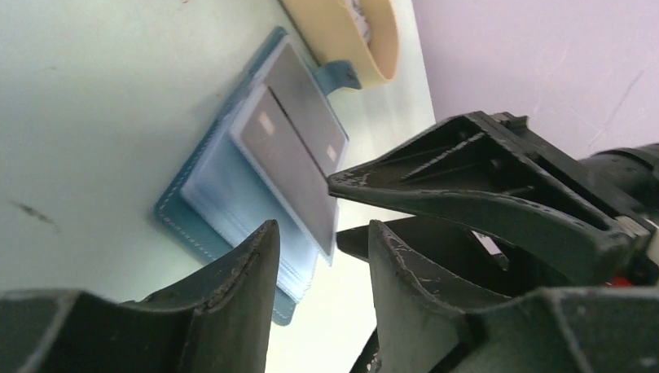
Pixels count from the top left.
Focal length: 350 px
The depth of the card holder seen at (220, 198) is 6.2 inches.
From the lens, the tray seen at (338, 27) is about 9.1 inches away.
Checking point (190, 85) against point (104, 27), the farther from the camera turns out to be point (190, 85).
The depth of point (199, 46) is 6.7 inches.
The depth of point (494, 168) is 6.2 inches.
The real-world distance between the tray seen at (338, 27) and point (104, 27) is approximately 5.6 inches.
